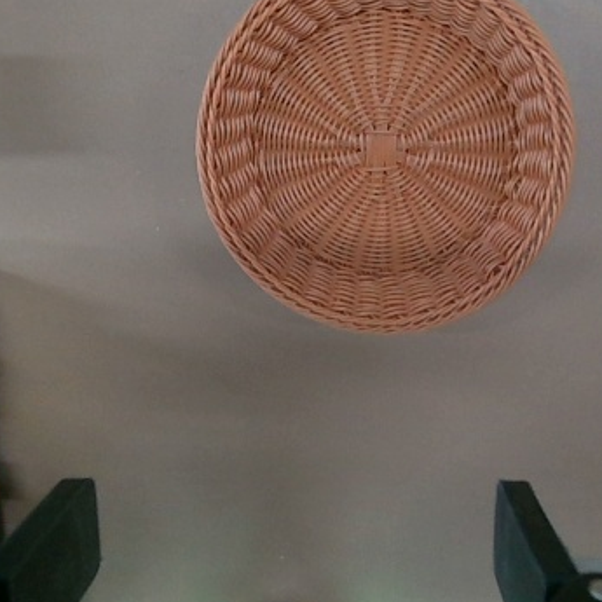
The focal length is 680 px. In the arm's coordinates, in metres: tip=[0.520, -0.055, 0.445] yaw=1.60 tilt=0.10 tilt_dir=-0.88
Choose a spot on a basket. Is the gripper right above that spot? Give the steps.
Basket: pixel (386, 136)
Going straight down, the gripper lands at: (375, 221)
Offset right in the picture ≈ 0.008 m
Offset up in the picture ≈ 0.071 m
Picture right, in the arm's axes = (cos(yaw), sin(yaw)) = (cos(1.60), sin(1.60)) = (-0.029, 1.000)
Picture up, in the arm's axes = (-sin(yaw), cos(yaw)) = (-1.000, -0.029)
Move = offset right × picture right + offset up × picture up = 0.008 × (-0.029, 1.000) + 0.071 × (-1.000, -0.029) = (-0.071, 0.006) m
New position = tip + move = (0.520, -0.055) + (-0.071, 0.006) = (0.449, -0.049) m
Length of the move = √((-0.071)² + 0.006²) = 0.071 m
Lined up (within 0.02 m)? 0.071 ≥ 0.02, so no
